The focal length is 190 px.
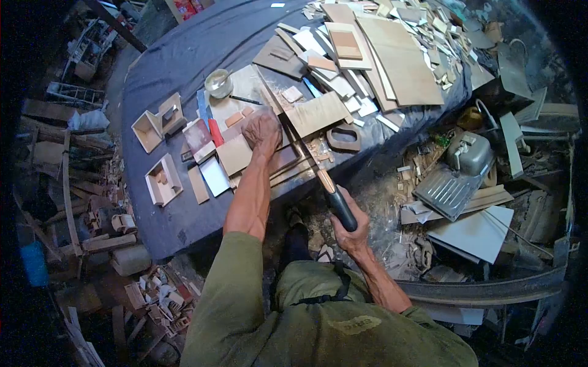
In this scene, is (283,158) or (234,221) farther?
(283,158)

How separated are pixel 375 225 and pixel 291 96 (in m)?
1.089

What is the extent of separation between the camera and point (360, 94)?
52.2 centimetres

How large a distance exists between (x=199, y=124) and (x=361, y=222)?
524mm

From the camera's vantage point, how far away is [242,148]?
475mm

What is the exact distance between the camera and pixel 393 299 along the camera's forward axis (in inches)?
12.06

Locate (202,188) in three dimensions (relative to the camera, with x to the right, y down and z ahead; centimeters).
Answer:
(-29.9, 1.9, 51.8)

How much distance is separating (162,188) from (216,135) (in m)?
0.289

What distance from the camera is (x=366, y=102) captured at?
0.551 meters

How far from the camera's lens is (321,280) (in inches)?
18.19

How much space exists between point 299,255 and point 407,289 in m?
0.845

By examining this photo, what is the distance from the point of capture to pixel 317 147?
535mm

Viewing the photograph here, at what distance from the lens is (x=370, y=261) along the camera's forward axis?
1.128ft

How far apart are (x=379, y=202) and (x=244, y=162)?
109.5cm

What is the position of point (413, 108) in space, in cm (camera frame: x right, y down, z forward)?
(40.5, -26.3, 54.6)

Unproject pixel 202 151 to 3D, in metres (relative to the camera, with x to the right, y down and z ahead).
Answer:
(-0.279, -0.088, 0.480)

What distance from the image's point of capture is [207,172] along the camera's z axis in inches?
20.52

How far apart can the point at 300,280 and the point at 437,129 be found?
5.332ft

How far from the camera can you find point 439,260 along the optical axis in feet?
3.567
